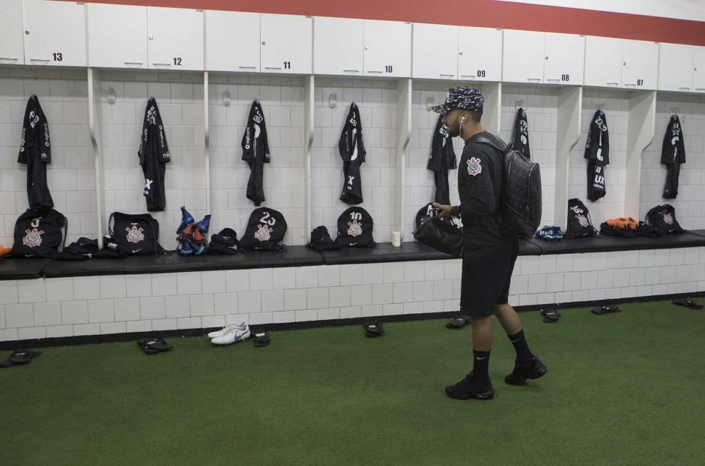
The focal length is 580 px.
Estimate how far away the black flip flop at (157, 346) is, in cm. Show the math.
Edge pixels: (138, 346), (172, 346)
Physical size: about 21.2 cm
Apparent size = 172 - 138 = 34 px
Distance = focal length * physical size / apparent size = 580 * 21.2 / 34 = 361.6 cm
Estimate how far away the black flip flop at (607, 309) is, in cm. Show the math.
Edge pixels: (590, 311), (620, 308)
Physical size: about 22.9 cm
Apparent size = sqrt((620 - 590)^2 + (311 - 308)^2) = 30 px
Distance = focal length * physical size / apparent size = 580 * 22.9 / 30 = 442.7 cm
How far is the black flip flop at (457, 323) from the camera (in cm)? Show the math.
Edge pixels: (445, 326), (470, 319)
Physical size: about 17.9 cm
Apparent size = sqrt((470 - 445)^2 + (326 - 319)^2) = 26 px
Distance = focal length * physical size / apparent size = 580 * 17.9 / 26 = 399.3 cm
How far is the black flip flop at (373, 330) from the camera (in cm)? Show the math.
Edge pixels: (363, 328), (383, 328)
Physical size: about 13.3 cm
Apparent size = 383 - 363 = 20 px
Distance = focal length * physical size / apparent size = 580 * 13.3 / 20 = 385.7 cm
